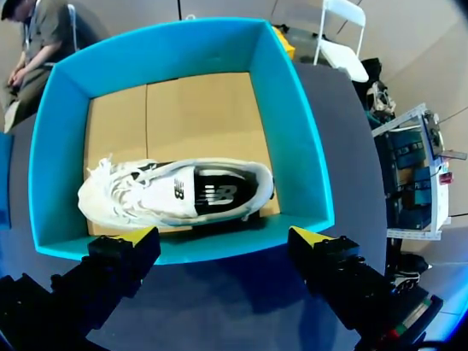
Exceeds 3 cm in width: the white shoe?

Yes.

